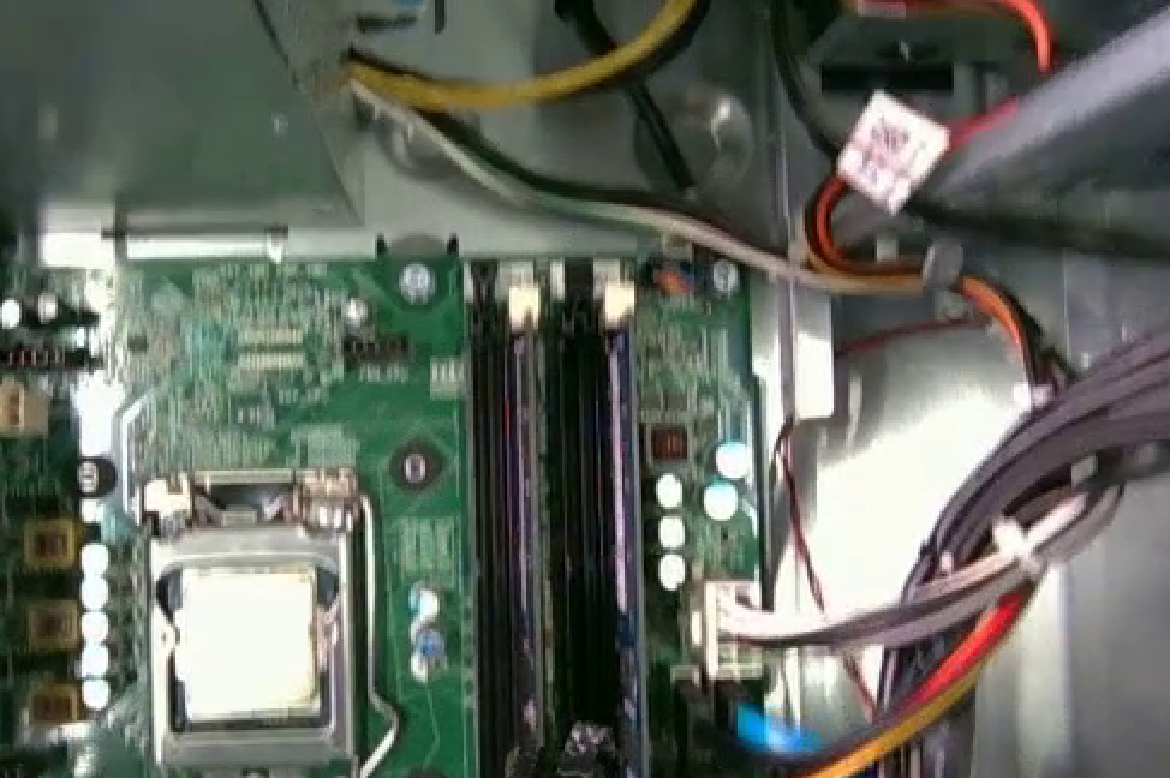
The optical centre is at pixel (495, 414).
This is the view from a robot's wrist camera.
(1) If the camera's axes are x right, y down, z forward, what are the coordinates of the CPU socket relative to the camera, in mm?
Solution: (-55, 30, 215)
